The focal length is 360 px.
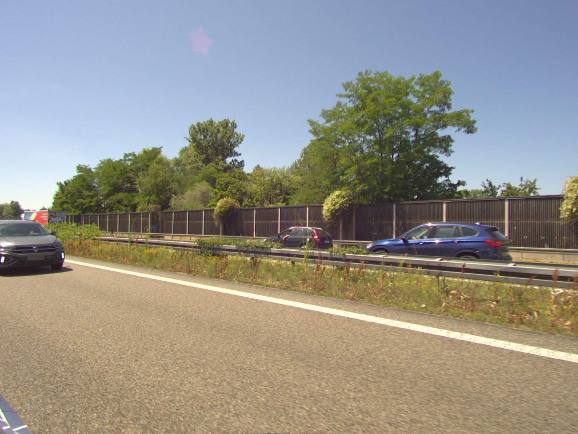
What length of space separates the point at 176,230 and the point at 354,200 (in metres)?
27.9

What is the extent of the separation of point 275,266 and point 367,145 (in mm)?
22440

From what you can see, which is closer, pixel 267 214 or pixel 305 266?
pixel 305 266

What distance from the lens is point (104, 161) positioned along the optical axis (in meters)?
74.6

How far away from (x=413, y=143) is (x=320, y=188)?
1318 cm

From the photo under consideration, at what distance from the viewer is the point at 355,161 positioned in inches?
1378

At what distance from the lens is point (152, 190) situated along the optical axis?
2424 inches

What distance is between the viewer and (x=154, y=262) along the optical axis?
12489mm

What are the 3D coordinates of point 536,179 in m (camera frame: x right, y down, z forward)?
(22.00, -3.24, 32.85)

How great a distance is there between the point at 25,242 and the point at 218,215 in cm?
2860

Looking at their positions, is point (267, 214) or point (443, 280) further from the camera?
point (267, 214)

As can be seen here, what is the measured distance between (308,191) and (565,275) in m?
33.8

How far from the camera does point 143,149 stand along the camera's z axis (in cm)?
7493

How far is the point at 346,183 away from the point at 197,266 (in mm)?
23635

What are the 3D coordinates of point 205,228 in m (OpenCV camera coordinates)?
(-10.39, 1.42, 44.22)

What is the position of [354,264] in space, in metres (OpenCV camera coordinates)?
(1.55, 1.10, 8.60)

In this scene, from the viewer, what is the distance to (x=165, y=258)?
13325 mm

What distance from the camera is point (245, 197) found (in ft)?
157

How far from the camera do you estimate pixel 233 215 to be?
42.3 meters

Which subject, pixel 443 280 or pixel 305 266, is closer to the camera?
pixel 443 280

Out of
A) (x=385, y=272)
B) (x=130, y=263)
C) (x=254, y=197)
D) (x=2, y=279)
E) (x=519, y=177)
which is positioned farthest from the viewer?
(x=254, y=197)

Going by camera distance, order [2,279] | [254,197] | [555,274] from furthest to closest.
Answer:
1. [254,197]
2. [2,279]
3. [555,274]

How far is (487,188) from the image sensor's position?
112 feet
